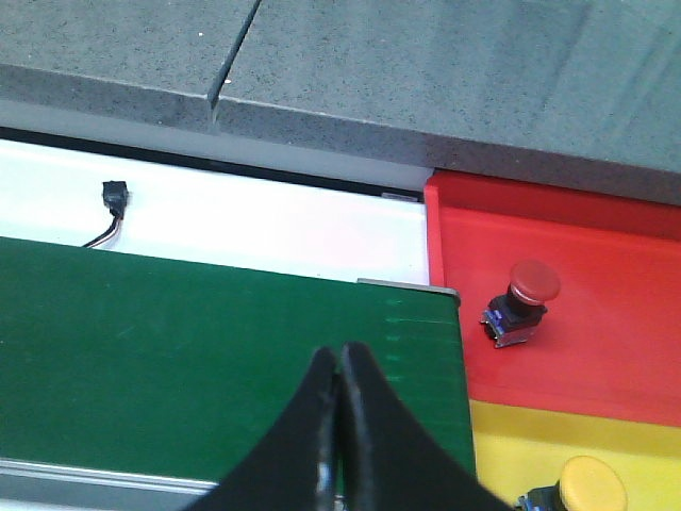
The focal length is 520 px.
> Distance, point (109, 216) to point (677, 32) in inches?
Roughly 29.7 in in a straight line.
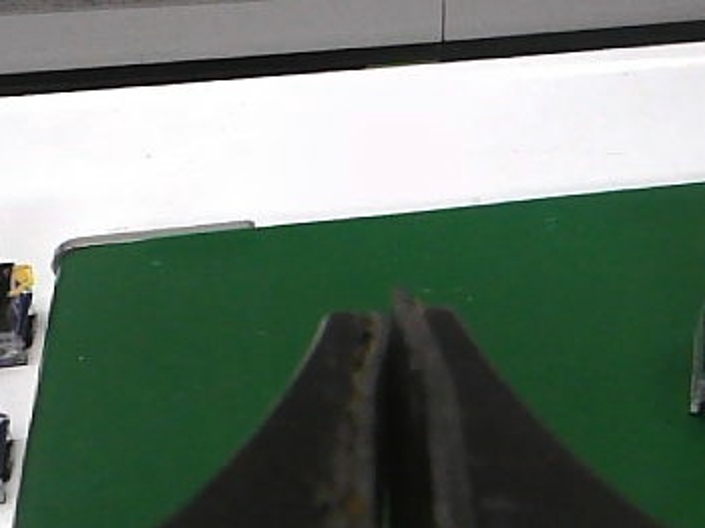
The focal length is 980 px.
> Distance, point (221, 366) to point (300, 282) in inches?
Roughly 1.8 in in a straight line.
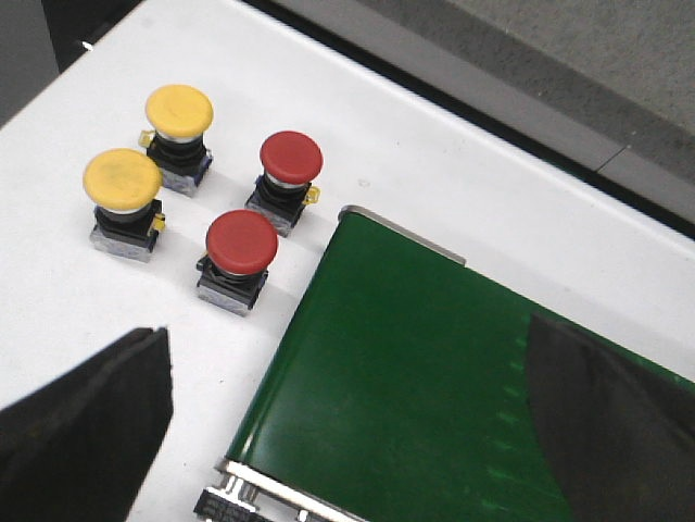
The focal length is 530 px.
> Distance, point (485, 194) to point (494, 486) in inches?
Roughly 9.5 in in a straight line.
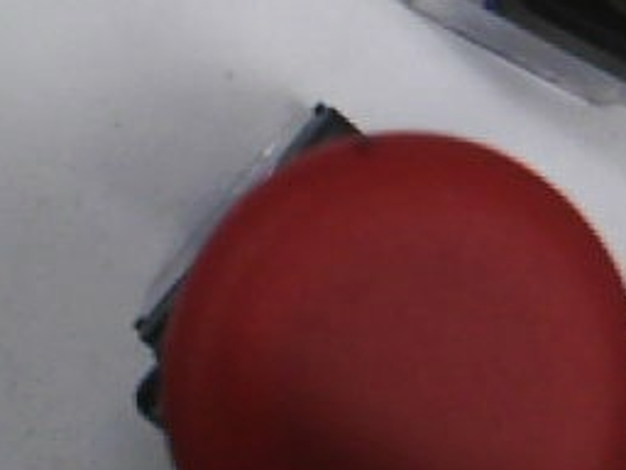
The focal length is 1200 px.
> Distance, point (116, 353) to point (372, 290) in inches?
Roughly 3.1 in in a straight line.
